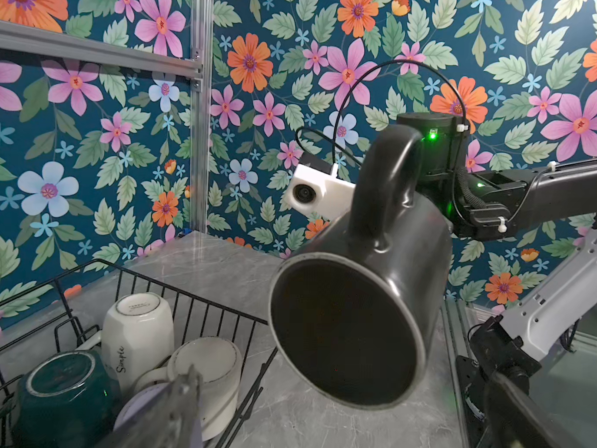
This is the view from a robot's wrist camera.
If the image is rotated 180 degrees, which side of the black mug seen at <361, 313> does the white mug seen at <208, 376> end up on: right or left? right
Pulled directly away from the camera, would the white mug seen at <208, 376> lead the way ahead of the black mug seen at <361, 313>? yes
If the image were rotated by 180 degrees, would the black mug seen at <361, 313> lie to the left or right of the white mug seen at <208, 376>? left
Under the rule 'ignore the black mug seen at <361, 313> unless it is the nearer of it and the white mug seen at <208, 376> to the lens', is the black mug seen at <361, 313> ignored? no
